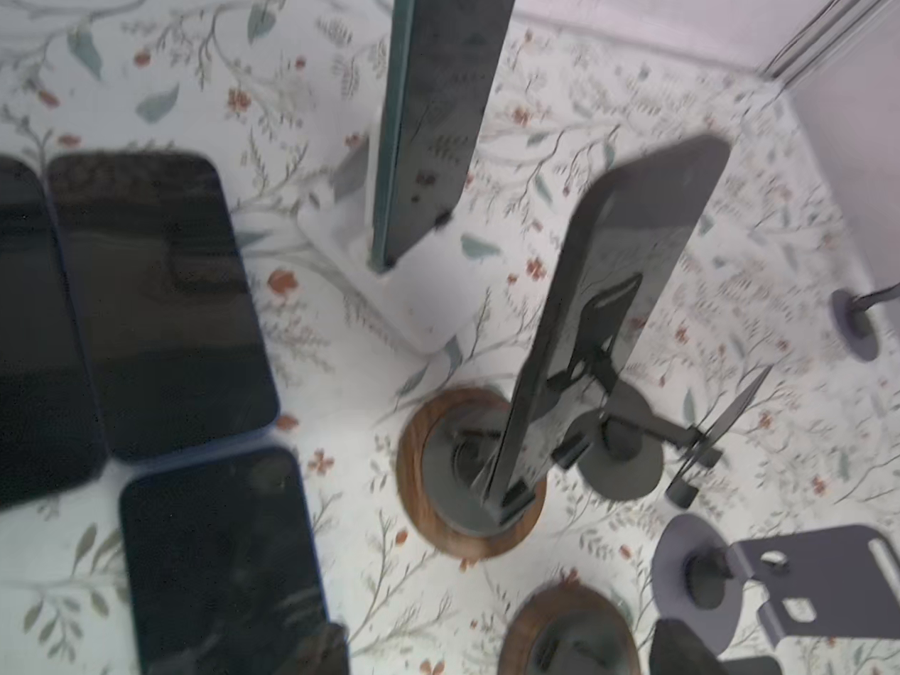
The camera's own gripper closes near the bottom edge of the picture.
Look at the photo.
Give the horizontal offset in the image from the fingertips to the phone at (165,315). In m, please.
left by 0.161
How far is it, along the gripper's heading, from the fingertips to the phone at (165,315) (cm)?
15.8
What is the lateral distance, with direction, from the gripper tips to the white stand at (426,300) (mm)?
left by 46
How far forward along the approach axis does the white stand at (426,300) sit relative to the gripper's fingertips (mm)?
221
